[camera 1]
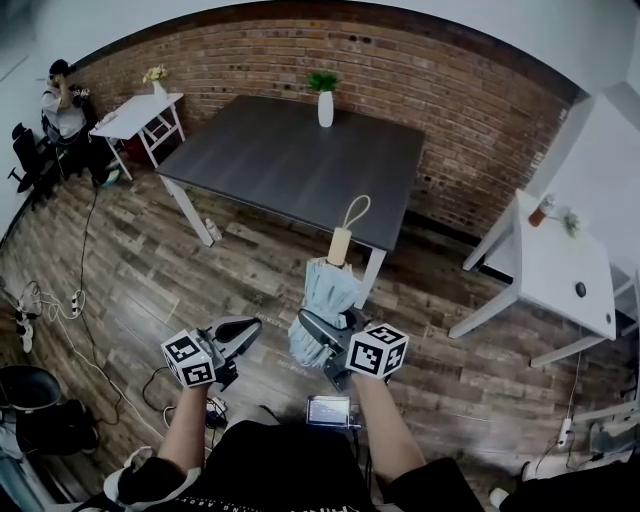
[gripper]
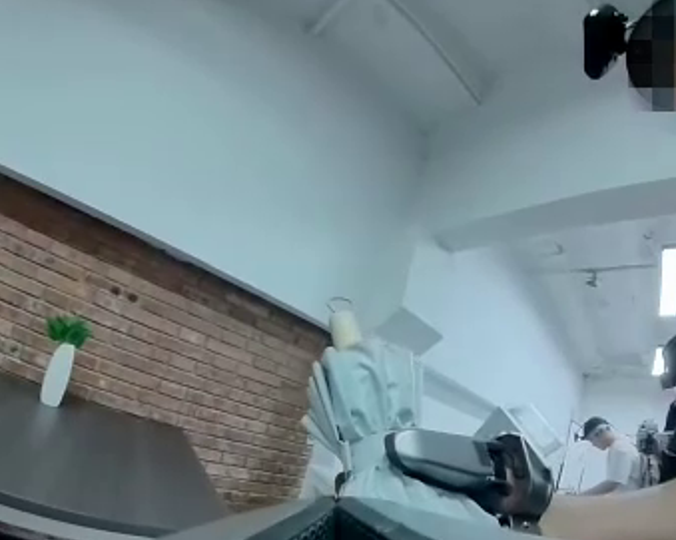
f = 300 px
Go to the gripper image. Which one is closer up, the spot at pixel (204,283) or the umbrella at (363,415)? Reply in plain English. The umbrella at (363,415) is closest.
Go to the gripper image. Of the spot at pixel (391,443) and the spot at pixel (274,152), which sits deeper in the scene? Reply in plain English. It's the spot at pixel (274,152).
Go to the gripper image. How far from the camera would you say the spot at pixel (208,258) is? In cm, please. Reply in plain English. Roughly 119 cm from the viewpoint.
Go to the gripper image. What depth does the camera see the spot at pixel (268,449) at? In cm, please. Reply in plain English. 126 cm or so.
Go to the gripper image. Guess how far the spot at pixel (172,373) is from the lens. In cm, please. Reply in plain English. Roughly 111 cm from the viewpoint.
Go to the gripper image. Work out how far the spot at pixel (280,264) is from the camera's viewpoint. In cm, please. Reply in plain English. The depth is 138 cm.
